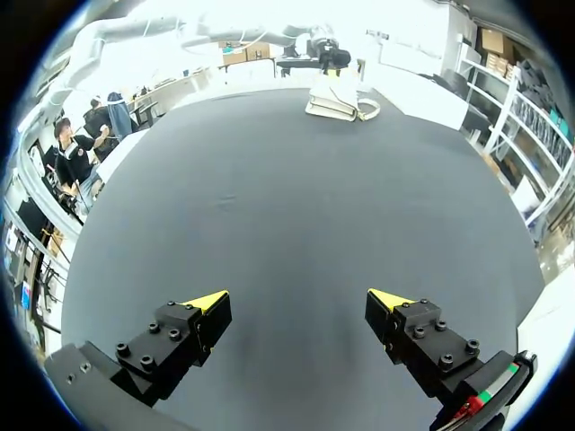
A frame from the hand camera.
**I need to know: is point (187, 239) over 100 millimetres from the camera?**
yes

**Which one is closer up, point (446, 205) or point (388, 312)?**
point (388, 312)

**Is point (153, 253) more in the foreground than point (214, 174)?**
yes

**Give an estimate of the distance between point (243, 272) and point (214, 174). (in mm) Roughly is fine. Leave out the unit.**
202

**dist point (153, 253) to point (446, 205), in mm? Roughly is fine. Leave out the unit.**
509

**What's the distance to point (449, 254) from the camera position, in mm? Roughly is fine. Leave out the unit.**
223

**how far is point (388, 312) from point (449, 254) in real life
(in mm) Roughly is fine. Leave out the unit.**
240

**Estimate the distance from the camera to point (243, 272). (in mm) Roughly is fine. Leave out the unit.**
215

